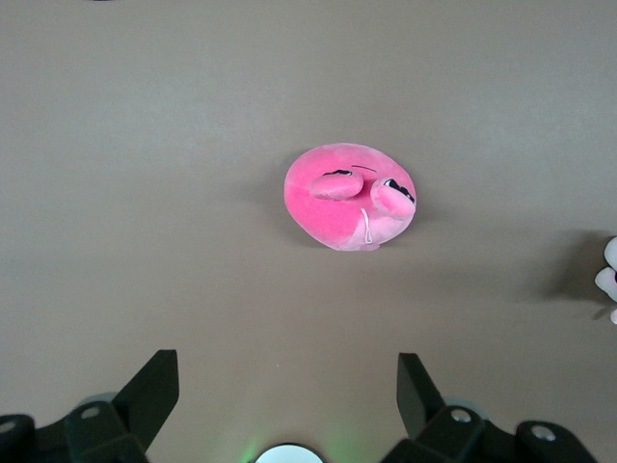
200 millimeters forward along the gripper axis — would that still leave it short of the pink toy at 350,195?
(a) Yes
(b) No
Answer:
a
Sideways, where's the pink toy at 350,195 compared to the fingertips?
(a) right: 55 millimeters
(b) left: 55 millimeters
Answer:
a
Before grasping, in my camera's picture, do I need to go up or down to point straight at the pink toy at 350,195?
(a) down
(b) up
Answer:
b
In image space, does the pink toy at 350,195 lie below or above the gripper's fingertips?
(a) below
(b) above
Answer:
b
